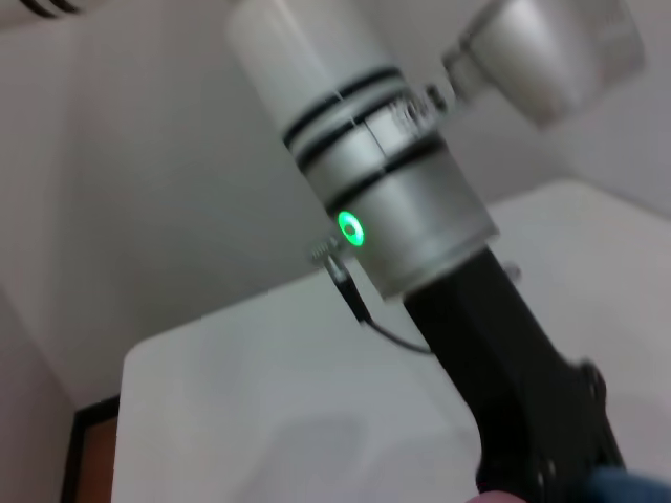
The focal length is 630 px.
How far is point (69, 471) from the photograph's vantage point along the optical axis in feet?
6.012

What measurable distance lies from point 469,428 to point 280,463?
156mm

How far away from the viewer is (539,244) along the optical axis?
2.190 ft

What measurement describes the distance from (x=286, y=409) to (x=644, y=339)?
1.007 ft

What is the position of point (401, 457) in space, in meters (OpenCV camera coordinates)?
(0.044, 0.155, 0.484)

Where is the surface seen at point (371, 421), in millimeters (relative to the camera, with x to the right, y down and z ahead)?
(24, 140, 527)

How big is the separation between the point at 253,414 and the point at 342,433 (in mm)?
101

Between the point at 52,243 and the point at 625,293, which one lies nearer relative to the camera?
the point at 625,293

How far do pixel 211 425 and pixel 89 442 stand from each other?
5.193 ft

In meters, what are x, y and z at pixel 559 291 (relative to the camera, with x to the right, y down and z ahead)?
(0.201, 0.036, 0.591)

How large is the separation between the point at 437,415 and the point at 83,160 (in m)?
1.211

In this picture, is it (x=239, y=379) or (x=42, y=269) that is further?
(x=42, y=269)

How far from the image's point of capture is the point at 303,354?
2.099ft

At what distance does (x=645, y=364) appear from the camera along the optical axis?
485mm

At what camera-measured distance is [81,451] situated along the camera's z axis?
1939 millimetres

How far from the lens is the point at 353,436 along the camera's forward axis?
20.47 inches

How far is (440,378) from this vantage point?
1.776ft

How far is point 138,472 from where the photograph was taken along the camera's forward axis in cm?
56.7

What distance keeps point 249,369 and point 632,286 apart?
37.3 centimetres

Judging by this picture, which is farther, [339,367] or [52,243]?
[52,243]

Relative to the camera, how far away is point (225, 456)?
0.551m
